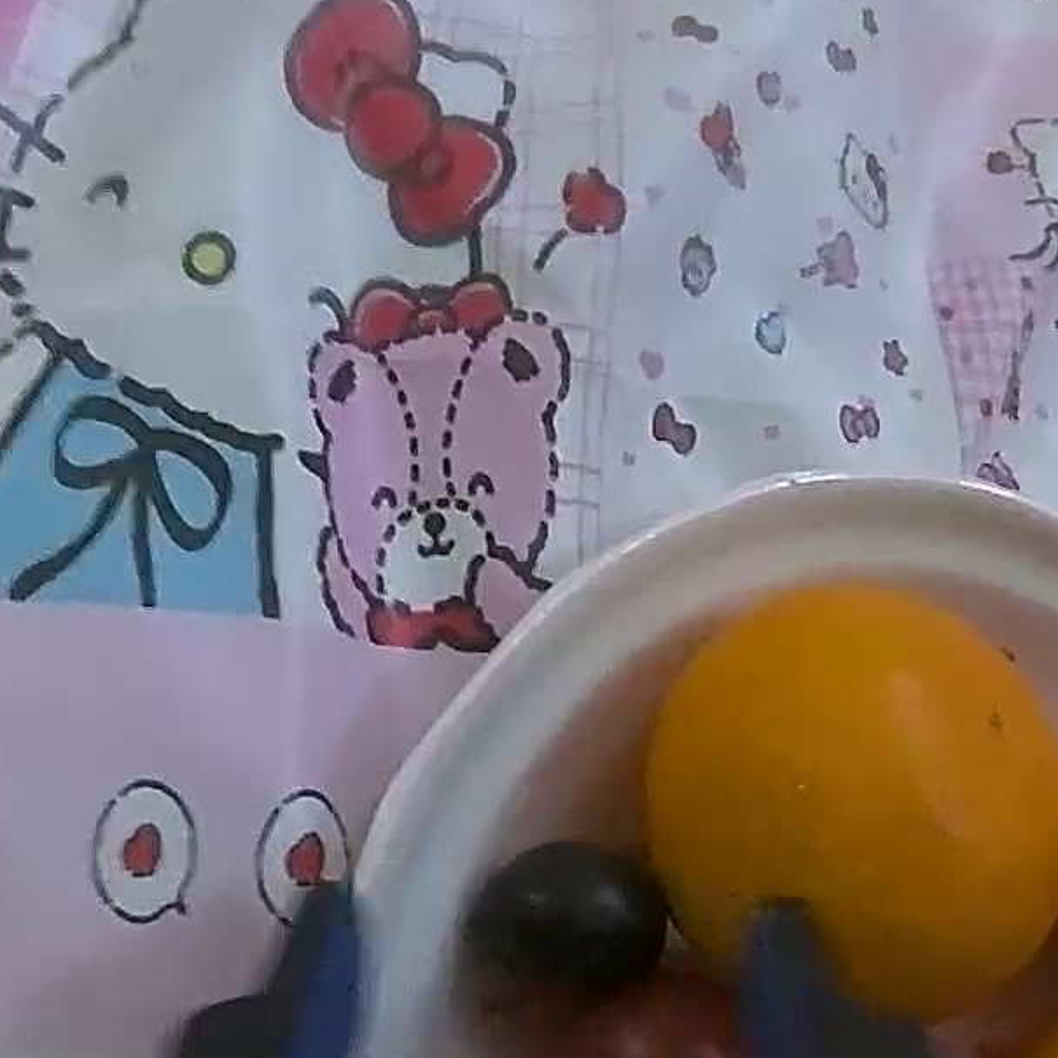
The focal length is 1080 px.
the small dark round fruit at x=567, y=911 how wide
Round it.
3 centimetres

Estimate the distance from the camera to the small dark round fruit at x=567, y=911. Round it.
14 centimetres

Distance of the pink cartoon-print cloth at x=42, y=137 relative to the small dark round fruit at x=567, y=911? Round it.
15 centimetres

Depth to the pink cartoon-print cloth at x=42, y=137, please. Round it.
16 centimetres

